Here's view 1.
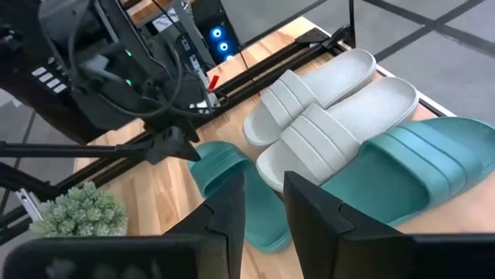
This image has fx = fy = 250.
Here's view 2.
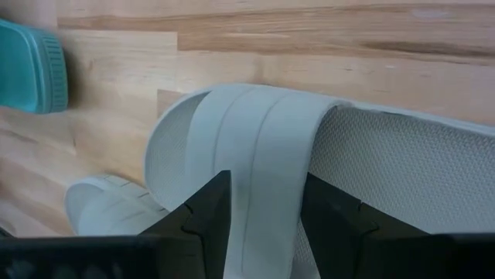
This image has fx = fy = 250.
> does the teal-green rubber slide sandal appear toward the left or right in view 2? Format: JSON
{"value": "left"}
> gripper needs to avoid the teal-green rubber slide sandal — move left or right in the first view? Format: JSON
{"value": "left"}
